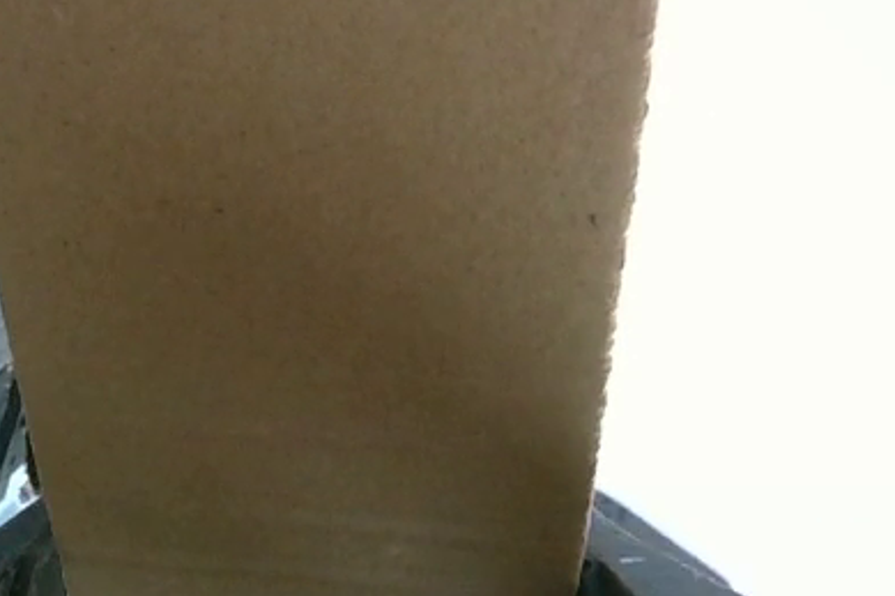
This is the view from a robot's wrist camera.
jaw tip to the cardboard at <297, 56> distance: 78 mm
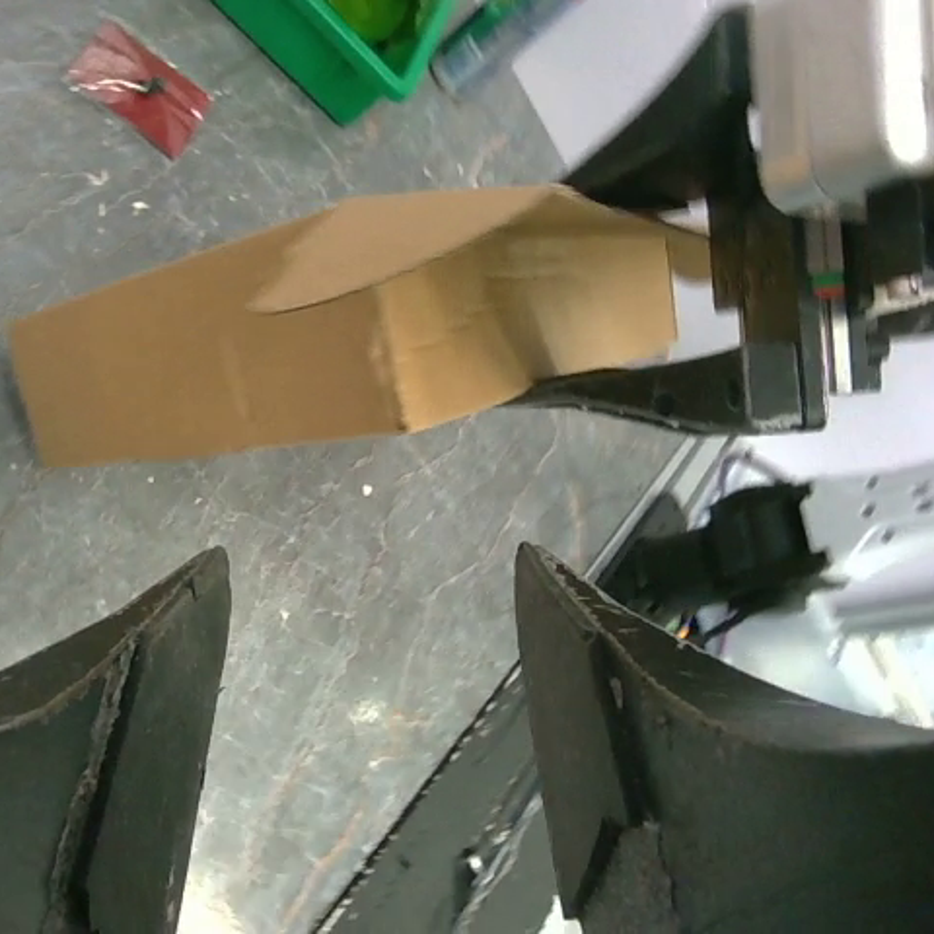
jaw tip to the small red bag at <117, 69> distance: 399 mm
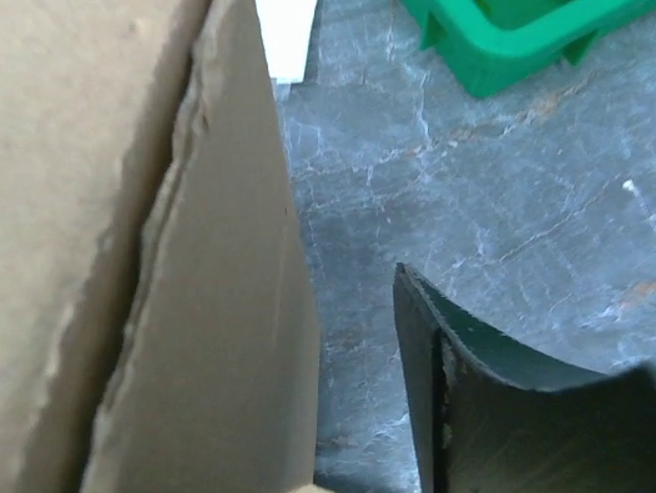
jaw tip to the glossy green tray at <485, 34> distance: 115 mm
